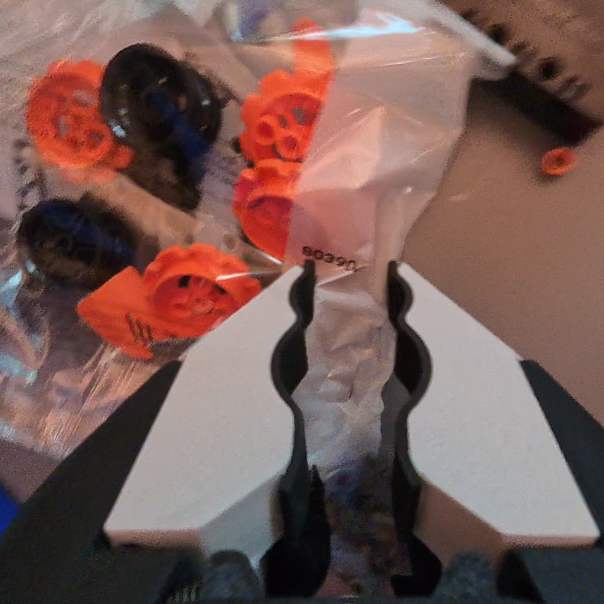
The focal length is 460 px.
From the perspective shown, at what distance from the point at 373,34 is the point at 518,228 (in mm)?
72

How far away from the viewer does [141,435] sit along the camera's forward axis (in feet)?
0.264

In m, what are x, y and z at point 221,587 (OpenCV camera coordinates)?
(-0.009, 0.035, 0.057)

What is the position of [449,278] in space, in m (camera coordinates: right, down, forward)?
(0.051, -0.008, 0.151)

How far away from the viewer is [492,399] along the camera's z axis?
0.263 ft

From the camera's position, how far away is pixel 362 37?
125 mm

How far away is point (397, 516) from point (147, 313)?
0.344ft

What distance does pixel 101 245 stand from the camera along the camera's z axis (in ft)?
0.518

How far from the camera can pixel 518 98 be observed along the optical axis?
0.132m

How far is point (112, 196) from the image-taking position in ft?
0.510

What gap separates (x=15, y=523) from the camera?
68 mm

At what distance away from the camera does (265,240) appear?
0.140m

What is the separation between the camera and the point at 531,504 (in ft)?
0.203

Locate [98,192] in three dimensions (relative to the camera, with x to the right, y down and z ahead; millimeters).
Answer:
(-63, -35, 157)
